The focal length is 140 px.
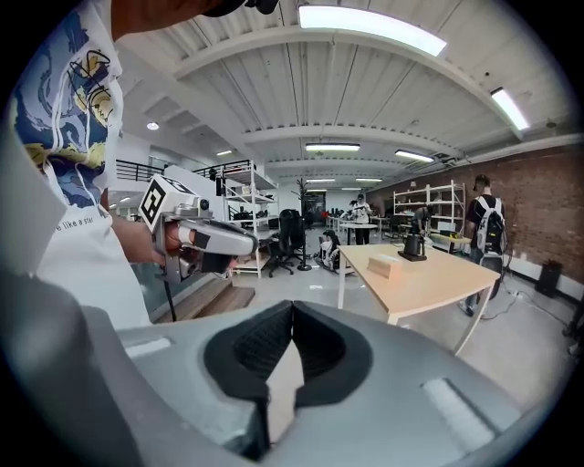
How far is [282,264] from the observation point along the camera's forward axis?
9.137 ft

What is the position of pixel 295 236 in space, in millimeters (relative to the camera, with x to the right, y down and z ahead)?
(41, 86, 2787)

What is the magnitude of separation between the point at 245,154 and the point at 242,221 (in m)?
1.958

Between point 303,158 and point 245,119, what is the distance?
2.431 metres

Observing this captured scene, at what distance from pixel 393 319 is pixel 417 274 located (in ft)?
1.374

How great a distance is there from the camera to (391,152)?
324.7 centimetres

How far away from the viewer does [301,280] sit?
7.207 feet

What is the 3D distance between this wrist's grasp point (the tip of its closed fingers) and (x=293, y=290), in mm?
1968

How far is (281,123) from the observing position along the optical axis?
226.7 centimetres

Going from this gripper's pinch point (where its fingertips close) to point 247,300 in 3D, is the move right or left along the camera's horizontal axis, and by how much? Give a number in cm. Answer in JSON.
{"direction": "left", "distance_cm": 54.3}

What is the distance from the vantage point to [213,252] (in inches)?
6.17

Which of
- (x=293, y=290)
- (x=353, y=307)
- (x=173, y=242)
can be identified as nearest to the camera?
(x=173, y=242)

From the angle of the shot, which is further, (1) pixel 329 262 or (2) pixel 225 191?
(1) pixel 329 262

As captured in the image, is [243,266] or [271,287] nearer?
[271,287]

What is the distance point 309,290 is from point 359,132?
10.208 ft

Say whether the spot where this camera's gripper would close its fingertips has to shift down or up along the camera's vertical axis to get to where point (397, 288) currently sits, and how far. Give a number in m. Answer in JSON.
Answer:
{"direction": "down", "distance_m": 0.215}

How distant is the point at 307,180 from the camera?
213.12 inches

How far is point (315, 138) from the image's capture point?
285.8cm

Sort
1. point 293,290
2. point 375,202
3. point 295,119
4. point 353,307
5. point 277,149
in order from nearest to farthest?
point 353,307
point 293,290
point 295,119
point 277,149
point 375,202

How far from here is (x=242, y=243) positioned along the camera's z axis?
16.4 cm

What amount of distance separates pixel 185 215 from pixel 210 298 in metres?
1.628

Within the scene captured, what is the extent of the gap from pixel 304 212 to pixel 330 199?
3.600 meters

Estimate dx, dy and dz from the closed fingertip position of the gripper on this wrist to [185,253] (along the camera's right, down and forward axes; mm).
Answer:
(-160, -21, 74)

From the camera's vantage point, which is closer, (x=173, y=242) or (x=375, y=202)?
(x=173, y=242)

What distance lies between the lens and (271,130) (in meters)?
2.424

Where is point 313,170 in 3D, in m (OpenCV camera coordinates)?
(0.794, -2.453, 5.081)

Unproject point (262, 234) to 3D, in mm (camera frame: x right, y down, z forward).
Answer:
(-690, 53, 3020)
